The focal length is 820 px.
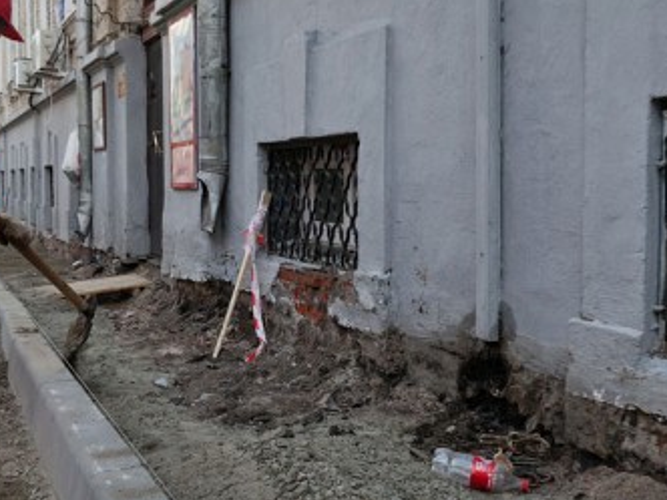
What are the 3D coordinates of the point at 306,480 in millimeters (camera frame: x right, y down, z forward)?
(-93, 786, 2826)

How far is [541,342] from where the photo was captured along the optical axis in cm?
306

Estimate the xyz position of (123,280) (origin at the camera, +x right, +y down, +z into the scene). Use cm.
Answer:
(-195, 28, 765)

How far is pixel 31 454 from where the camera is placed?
363cm

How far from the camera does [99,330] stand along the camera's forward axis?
19.9 ft

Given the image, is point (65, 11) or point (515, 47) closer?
point (515, 47)

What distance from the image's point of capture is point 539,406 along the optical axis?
3.10 metres

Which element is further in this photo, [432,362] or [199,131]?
[199,131]

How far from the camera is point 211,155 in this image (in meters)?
5.64

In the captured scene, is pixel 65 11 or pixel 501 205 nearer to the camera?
pixel 501 205

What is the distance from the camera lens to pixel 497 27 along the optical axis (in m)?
3.13

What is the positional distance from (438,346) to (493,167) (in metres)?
0.85

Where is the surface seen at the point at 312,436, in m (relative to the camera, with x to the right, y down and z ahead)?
(-0.09, 0.75, 3.35)

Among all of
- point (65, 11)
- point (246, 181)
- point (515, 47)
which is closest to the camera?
point (515, 47)

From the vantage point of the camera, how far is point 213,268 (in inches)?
233

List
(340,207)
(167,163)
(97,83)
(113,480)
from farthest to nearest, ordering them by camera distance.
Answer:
(97,83), (167,163), (340,207), (113,480)

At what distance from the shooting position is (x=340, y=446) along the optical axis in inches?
126

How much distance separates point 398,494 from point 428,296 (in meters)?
1.13

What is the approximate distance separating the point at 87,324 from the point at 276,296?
110 cm

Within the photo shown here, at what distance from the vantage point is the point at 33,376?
3964mm

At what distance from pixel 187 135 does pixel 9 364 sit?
2.18m

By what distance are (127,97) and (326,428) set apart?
19.2 feet

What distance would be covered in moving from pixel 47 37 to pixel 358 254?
11.1 meters
